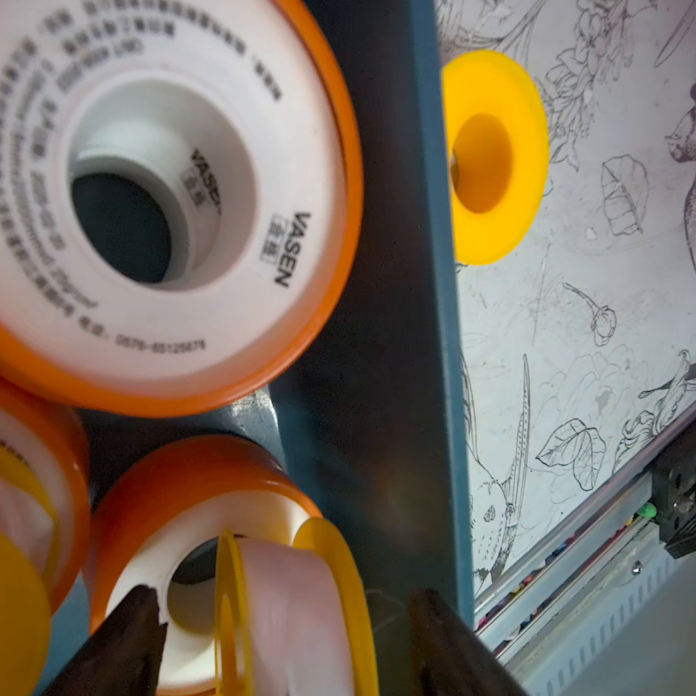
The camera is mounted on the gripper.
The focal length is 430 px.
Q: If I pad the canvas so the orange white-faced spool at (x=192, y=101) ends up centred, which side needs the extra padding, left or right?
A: left
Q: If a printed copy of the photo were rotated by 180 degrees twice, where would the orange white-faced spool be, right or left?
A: left
